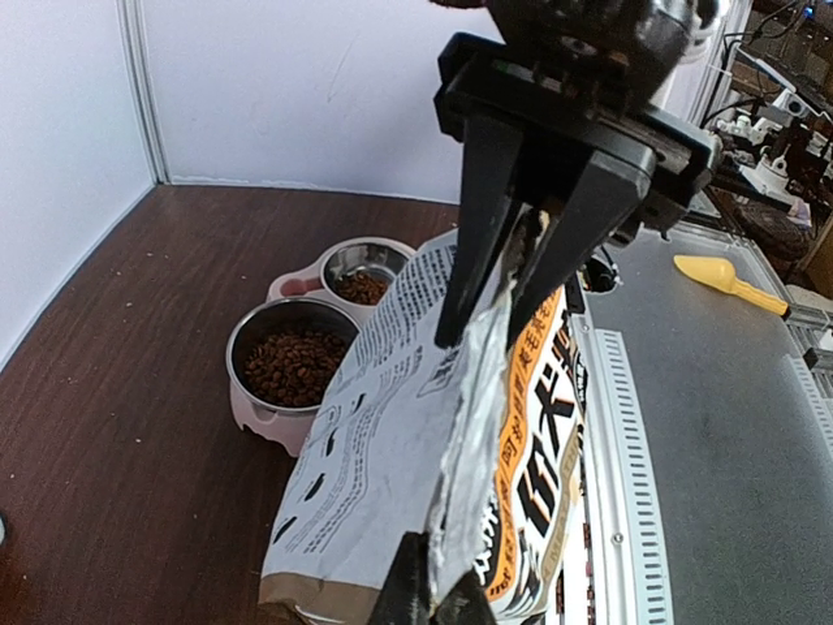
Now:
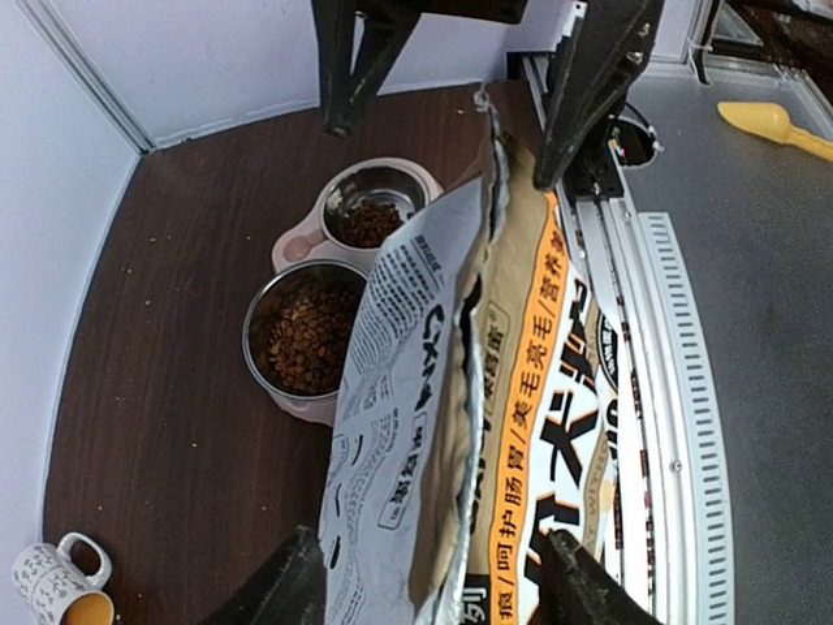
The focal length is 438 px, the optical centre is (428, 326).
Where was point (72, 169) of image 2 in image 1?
[97, 164]
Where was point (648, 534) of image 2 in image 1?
[589, 602]
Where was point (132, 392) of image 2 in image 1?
[87, 377]
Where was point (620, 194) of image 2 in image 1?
[581, 312]
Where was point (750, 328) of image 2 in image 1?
[687, 431]
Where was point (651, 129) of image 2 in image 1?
[614, 266]
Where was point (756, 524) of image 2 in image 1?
[696, 600]
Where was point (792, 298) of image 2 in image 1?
[726, 412]
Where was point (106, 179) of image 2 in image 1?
[120, 189]
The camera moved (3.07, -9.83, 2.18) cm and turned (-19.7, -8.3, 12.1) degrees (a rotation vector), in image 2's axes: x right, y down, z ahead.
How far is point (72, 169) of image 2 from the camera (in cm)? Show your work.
Match in image 1: (97, 164)
Lens distortion: too large to triangulate
Estimated depth: about 53.5 cm
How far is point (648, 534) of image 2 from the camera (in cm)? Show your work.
Match in image 1: (589, 602)
Lens distortion: too large to triangulate
Estimated depth: about 32.6 cm
